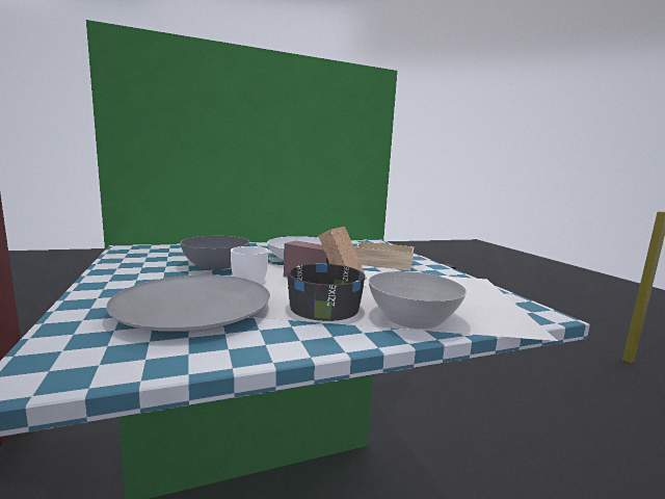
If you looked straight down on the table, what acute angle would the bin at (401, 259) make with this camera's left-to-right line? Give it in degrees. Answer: 15
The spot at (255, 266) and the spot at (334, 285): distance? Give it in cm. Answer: 22.3
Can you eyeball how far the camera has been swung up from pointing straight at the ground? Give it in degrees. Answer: 78
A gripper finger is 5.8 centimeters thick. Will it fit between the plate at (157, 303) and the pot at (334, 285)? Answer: no
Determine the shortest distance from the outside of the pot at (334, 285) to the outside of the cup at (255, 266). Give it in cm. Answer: 10.0
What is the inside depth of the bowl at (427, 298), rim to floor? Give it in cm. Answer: 5.3
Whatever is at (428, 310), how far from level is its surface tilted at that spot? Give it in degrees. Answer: 66
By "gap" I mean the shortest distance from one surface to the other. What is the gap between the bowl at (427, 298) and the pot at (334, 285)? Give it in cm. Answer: 0.7
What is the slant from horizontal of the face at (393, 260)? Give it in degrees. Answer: 90
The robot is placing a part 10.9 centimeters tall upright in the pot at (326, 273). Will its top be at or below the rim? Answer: no
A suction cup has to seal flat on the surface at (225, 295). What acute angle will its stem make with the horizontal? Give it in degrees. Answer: 90
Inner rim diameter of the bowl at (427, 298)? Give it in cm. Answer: 15.5
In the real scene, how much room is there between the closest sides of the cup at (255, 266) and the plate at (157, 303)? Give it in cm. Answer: 1.4
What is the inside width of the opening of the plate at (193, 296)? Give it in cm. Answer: 24.3
